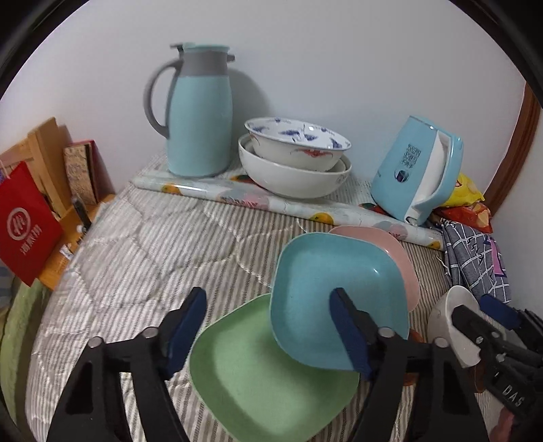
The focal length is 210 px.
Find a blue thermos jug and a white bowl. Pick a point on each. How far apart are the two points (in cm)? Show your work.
Blue thermos jug: at (197, 131), depth ≈ 29.4 cm
White bowl: at (287, 181), depth ≈ 27.9 cm
Difference across the image ≈ 17.2 cm
Depth difference = 29.4 − 27.9 = 1.5 cm
Total distance = √(difference across the image² + depth difference²) = √(17.2² + 1.5²) = 17.3 cm
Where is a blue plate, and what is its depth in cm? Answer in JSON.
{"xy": [315, 263], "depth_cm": 22.2}
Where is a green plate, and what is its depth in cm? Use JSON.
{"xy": [261, 395], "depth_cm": 15.8}
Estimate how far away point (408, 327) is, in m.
0.155
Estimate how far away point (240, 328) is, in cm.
19.6
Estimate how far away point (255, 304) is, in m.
0.202
